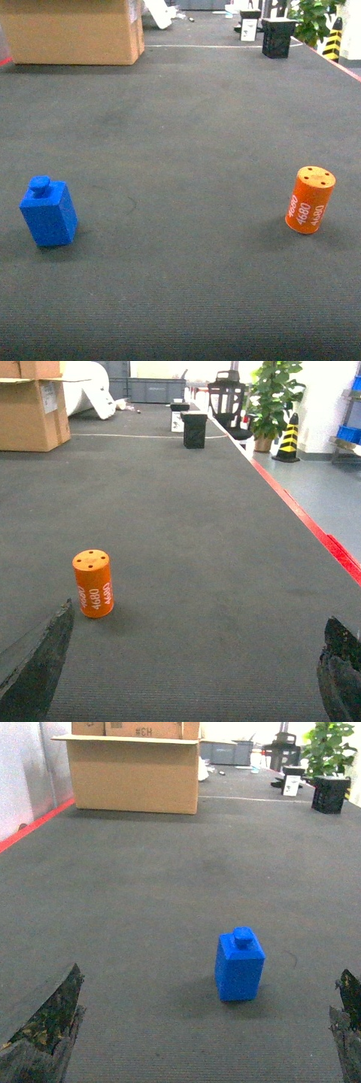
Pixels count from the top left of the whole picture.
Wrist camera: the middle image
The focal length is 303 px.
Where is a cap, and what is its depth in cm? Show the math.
Location: (91, 560)
Edge pixels: (73, 560), (108, 560)
Size in pixels = 108 − 73 = 35 px
Physical size ≈ 4.3 cm
Depth = focal length × physical size / size in pixels = 303 × 4.3 / 35 = 37.2 cm
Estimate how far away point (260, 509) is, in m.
0.732
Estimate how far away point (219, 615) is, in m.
0.407
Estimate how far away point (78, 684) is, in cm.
31.9
